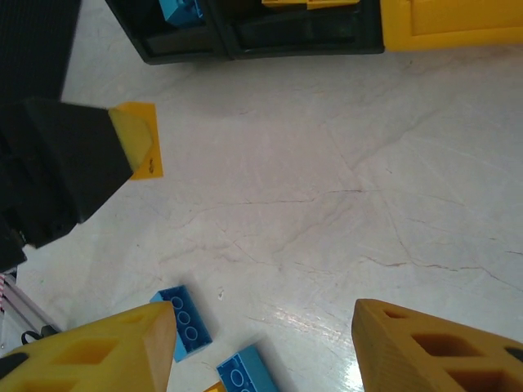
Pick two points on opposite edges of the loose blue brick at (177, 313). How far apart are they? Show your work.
Actual span ≈ 6.3 cm
Edge pixels: (166, 289), (194, 351)
Span in the image = √((194 - 166)² + (351 - 289)²) = 68 px
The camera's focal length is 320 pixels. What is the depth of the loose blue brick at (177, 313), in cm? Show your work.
Distance = focal length × actual span / span in the image = 320 × 6.3 / 68 = 29.6 cm
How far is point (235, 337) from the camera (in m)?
0.285
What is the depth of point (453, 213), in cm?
18.9
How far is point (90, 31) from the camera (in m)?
0.461
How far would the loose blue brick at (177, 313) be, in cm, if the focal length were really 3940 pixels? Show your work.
Distance = focal length × actual span / span in the image = 3940 × 6.3 / 68 = 365.0 cm
